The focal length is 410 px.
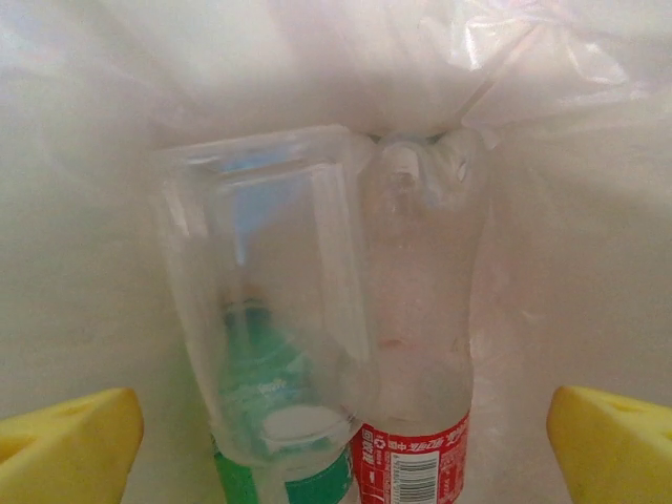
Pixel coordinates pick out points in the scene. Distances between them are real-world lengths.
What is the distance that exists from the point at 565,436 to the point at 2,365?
0.157 metres

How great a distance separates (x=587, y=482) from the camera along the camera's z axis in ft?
0.264

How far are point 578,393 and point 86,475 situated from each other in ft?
0.320

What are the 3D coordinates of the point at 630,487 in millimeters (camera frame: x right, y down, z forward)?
(50, 39, 69)

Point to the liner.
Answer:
(95, 210)

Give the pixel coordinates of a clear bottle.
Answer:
[273, 294]

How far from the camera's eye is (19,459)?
0.062m

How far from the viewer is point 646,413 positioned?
0.075 meters

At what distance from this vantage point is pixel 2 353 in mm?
125

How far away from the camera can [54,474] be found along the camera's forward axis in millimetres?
66

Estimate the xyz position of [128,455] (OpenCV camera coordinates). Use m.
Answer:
(-0.045, 0.043, 0.089)

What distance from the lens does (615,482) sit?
73 millimetres

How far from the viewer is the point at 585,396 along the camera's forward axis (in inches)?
3.26

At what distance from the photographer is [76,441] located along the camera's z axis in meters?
0.071
